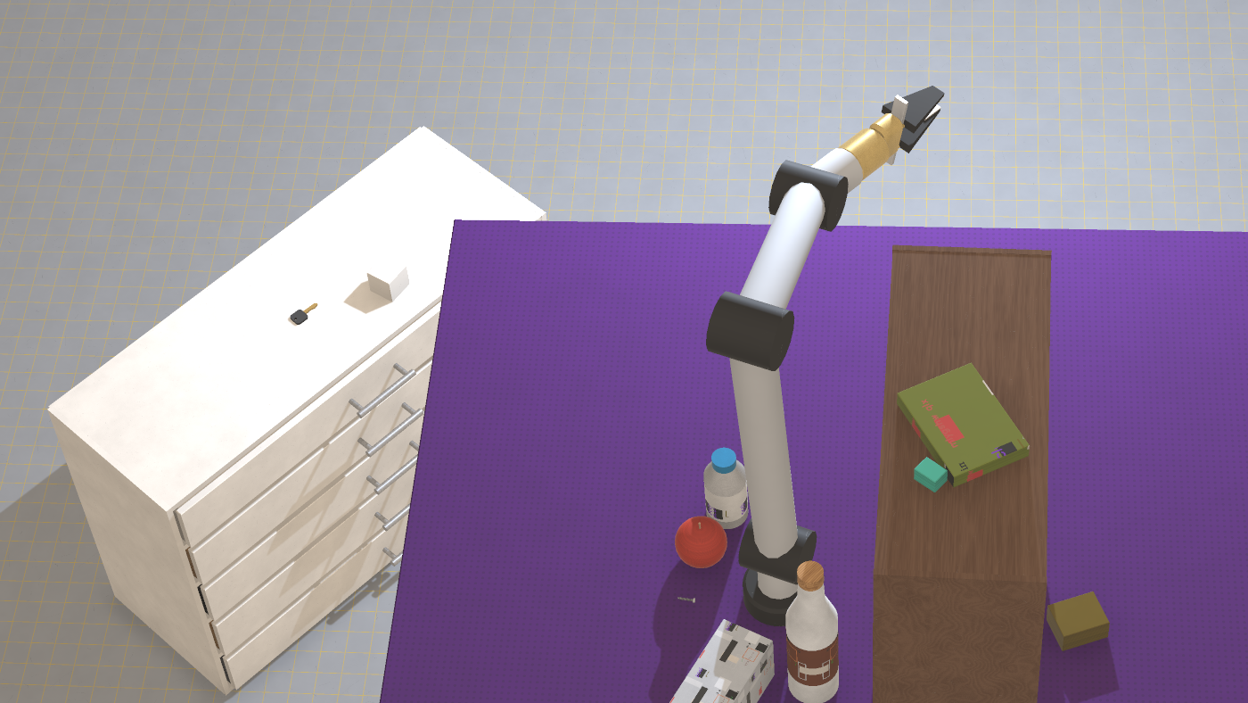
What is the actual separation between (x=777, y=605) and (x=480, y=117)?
1945mm

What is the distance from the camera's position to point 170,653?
4499 millimetres

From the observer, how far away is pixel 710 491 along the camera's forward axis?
3505 millimetres

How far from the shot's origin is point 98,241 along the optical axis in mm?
5058

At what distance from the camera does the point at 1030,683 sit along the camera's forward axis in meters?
3.074

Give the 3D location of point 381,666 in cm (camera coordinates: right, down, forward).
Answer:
(-37.7, 48.9, 445.7)

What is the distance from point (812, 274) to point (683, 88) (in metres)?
1.448

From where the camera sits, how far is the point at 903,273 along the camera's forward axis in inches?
125.85

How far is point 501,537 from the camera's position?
3570 mm

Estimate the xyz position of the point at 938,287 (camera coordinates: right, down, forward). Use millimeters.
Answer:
(348, -71, 3180)

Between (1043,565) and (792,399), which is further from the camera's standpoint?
(792,399)

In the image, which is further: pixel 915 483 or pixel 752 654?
pixel 752 654

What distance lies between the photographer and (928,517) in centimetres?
298.6

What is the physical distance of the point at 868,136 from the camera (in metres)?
3.390

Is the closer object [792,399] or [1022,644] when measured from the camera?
[1022,644]

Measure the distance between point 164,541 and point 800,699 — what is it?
1.179 meters

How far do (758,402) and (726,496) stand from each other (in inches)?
16.80
